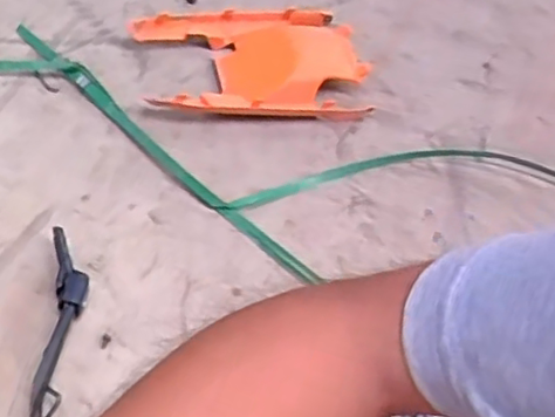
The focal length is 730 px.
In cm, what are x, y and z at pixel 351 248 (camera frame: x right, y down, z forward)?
(9.8, 5.6, 103.4)

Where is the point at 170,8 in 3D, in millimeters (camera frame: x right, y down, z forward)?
(-201, -371, 1348)

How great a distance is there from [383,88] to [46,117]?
0.559 meters

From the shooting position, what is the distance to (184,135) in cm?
110.7

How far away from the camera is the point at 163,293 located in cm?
92.7

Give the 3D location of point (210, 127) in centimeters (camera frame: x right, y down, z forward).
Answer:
(-10.7, -12.7, 113.6)

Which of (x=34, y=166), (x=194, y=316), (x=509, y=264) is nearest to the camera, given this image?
(x=509, y=264)

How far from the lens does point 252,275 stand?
97.3 centimetres

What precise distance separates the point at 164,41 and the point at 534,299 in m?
1.035

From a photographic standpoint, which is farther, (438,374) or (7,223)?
(7,223)

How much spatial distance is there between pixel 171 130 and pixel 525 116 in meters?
0.596

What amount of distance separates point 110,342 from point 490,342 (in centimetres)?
64.8

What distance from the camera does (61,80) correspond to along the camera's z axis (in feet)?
3.733

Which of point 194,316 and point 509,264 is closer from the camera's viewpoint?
point 509,264

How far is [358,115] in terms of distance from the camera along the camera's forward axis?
3.973ft

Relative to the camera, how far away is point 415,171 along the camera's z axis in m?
1.151

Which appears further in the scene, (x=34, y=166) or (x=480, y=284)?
(x=34, y=166)

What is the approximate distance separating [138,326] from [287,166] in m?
0.363

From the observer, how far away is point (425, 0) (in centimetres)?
149.8

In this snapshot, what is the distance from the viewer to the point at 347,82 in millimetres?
1237

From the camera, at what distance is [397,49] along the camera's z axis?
1.369 meters

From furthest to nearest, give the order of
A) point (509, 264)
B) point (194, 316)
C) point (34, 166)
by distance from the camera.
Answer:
point (34, 166) > point (194, 316) > point (509, 264)

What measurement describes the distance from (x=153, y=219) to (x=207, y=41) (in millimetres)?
404
